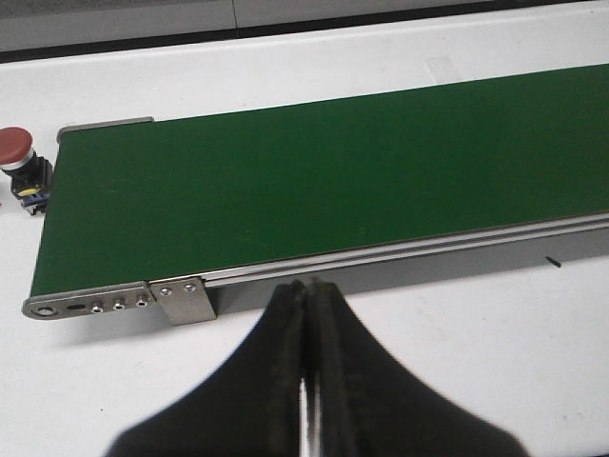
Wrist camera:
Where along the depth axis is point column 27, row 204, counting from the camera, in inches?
16.1
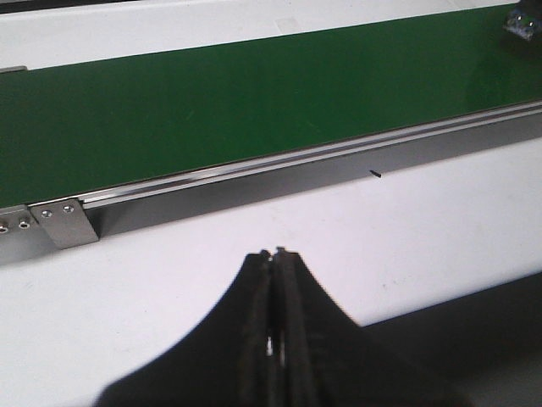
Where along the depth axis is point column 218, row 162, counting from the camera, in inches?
13.5
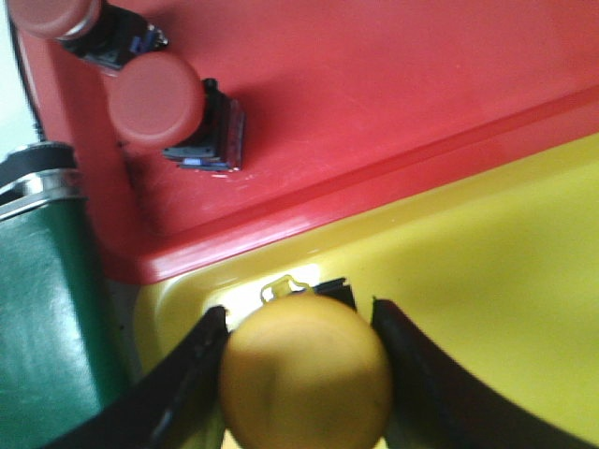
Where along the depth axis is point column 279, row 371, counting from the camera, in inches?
3.6
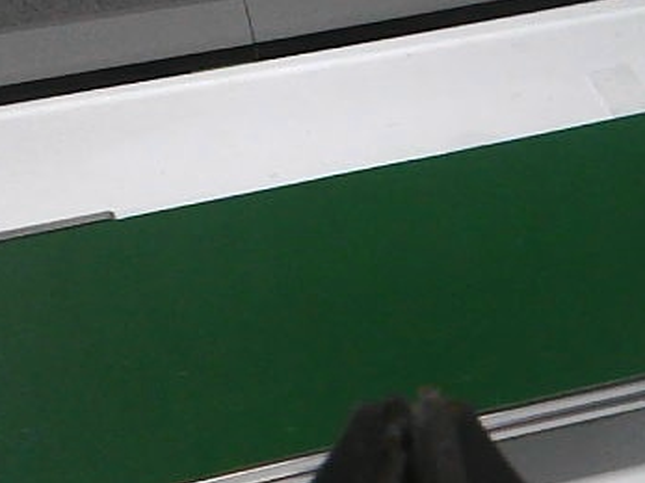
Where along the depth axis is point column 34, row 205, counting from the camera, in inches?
22.3
